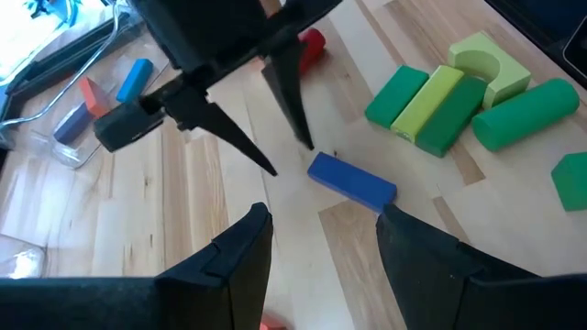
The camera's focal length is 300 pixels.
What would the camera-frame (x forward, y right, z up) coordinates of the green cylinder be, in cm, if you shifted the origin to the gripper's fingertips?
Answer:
10.1, 16.0, 6.0
